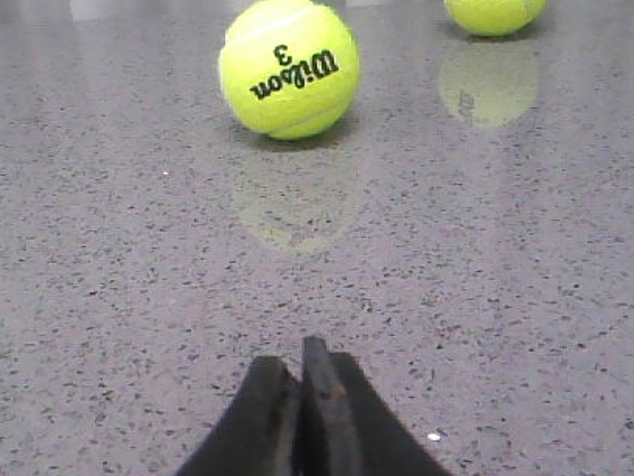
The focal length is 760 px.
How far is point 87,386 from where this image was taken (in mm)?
222

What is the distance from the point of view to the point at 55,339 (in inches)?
9.53

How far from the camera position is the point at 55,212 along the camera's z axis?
0.32 meters

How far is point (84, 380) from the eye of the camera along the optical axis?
0.22m

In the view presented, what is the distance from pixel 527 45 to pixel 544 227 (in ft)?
0.80

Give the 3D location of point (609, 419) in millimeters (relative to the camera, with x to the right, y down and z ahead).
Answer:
(75, 47, 200)

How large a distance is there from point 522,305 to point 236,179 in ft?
0.48

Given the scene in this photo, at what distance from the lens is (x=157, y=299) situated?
25.9cm

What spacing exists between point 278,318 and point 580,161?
16.8 centimetres

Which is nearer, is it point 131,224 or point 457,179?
point 131,224

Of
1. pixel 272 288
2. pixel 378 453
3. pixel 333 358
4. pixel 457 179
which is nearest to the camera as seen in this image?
pixel 378 453

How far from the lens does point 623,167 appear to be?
33.1 centimetres

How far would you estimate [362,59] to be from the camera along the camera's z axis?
49.3 centimetres

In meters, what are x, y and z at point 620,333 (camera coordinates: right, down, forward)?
(0.090, 0.028, 0.231)

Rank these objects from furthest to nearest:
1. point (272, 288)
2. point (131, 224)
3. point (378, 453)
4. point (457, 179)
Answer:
1. point (457, 179)
2. point (131, 224)
3. point (272, 288)
4. point (378, 453)

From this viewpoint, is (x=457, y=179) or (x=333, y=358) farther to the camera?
(x=457, y=179)

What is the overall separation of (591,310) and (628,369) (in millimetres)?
29

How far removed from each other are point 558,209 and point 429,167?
6.4 centimetres

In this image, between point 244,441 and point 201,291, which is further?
point 201,291

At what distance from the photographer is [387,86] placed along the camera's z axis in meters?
0.44

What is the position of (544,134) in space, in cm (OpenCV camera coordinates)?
(10.8, -4.9, 36.6)

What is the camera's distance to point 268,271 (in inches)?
10.69

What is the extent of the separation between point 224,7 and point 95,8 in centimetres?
10.6
